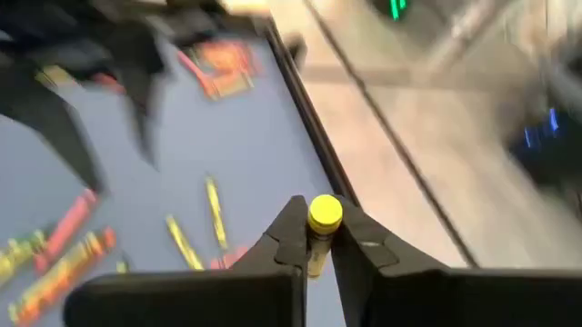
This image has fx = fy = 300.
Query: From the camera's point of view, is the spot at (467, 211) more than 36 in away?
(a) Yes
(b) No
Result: (a) Yes
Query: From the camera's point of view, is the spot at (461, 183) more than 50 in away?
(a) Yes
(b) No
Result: (a) Yes
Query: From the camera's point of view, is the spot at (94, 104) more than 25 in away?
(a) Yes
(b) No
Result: (b) No
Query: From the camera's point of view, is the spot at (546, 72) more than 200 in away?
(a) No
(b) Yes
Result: (a) No
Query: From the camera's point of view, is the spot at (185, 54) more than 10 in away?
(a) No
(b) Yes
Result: (b) Yes
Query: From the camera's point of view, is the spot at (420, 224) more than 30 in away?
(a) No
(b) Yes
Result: (b) Yes
